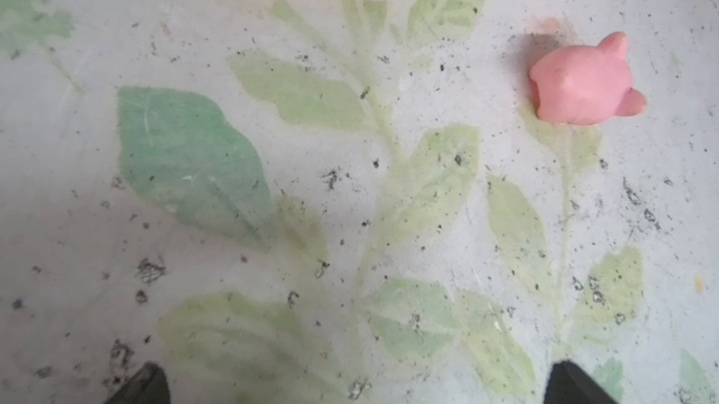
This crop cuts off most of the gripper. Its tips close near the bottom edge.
Sideways distance, fingertips to the pink pig? Use cm.
right 8.7cm
How deep is the pink pig relative to the fingertips, in the gripper's pointing direction? Use cm.
10.0cm
What vertical jog, in the gripper's own frame, puts the fingertips in line with the pink pig? Use cm.
up 3.1cm
